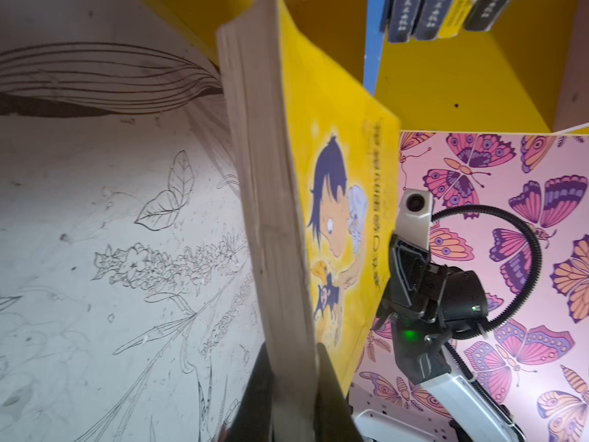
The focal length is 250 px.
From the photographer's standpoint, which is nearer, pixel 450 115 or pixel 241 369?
pixel 241 369

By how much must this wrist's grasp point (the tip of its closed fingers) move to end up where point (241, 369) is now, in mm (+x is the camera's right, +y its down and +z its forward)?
(-73, 146, 255)

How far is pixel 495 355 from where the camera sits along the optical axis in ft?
2.28

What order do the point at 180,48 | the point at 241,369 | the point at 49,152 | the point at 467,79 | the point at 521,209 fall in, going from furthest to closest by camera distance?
the point at 521,209 → the point at 467,79 → the point at 241,369 → the point at 180,48 → the point at 49,152

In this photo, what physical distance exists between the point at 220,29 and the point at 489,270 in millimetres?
856

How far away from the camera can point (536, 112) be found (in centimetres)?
35.8

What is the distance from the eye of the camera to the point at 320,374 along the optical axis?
7.5 cm

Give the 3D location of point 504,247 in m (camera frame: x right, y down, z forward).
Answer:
(0.569, 0.066, 0.677)

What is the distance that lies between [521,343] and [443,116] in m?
0.66

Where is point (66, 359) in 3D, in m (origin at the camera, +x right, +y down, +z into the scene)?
(-0.117, 0.066, 0.126)

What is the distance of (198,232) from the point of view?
22.3 cm

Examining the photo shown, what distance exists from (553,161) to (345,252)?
2.721ft

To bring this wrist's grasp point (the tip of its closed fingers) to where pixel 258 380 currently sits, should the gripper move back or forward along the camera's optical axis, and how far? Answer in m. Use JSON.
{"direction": "back", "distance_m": 0.022}

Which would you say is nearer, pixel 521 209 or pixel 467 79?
pixel 467 79

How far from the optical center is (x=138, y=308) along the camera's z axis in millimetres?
167

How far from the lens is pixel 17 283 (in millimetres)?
104

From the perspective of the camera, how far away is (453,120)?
386mm

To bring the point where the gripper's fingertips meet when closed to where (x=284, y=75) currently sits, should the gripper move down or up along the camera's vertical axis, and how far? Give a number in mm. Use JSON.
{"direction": "up", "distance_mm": 82}

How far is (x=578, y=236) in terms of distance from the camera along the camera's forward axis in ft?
2.10

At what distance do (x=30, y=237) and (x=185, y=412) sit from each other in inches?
8.03

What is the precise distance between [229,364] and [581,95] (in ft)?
1.79

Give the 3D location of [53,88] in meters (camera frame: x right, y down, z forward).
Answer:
(-0.109, -0.056, 0.109)

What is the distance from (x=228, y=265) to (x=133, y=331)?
0.408 ft

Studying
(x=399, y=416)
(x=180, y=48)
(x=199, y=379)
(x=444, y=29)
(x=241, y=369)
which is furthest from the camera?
(x=399, y=416)

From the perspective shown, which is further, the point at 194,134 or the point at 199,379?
the point at 199,379

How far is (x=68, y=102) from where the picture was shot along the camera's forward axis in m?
0.12

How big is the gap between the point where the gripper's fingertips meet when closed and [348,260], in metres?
0.07
